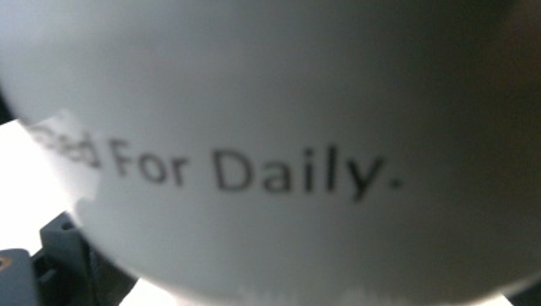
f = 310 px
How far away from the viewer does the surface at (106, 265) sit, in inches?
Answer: 3.0
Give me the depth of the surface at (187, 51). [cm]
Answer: 4.2
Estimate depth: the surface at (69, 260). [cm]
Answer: 7.1
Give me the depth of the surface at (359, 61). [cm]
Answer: 4.0
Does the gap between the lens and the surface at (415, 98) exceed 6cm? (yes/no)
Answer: no
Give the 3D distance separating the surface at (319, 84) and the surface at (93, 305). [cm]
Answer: 7.3
